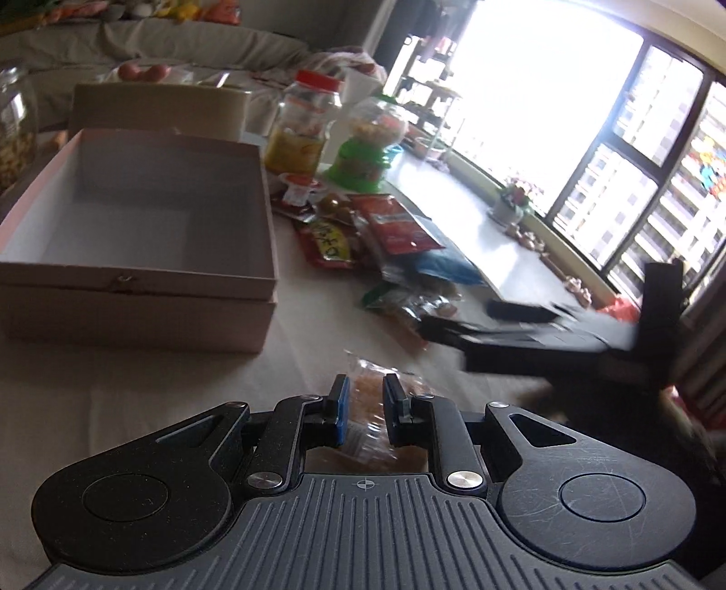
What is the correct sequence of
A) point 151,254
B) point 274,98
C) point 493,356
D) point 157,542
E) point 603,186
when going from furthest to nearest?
point 603,186
point 274,98
point 151,254
point 493,356
point 157,542

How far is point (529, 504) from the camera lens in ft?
0.16

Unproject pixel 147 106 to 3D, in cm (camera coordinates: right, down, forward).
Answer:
(-23.9, -21.5, 27.2)

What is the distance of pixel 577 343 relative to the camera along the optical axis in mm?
162

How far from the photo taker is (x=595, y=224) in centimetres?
224.9

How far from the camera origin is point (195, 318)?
17.9 cm

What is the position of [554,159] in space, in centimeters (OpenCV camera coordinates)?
(160.9, -119.6, 235.0)

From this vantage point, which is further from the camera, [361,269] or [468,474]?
[361,269]

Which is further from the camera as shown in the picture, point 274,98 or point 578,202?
point 578,202

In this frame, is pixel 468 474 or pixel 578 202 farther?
pixel 578 202

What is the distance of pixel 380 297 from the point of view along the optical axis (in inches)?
11.63

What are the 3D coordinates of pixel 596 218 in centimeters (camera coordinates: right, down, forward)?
(190.0, -67.1, 222.9)

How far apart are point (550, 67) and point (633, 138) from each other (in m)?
0.93

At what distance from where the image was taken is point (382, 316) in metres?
0.30

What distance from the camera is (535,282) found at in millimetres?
2004

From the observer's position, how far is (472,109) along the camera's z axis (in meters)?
2.80

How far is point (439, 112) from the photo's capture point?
314.7 centimetres

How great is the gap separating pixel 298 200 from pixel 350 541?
0.34 meters

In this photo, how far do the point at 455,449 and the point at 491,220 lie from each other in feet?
8.99

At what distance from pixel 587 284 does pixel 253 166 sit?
263.1 cm

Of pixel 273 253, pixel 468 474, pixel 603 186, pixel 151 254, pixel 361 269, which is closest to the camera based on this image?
pixel 468 474

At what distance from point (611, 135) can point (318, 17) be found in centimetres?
233.8

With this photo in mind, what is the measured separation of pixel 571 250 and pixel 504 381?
8.237 feet
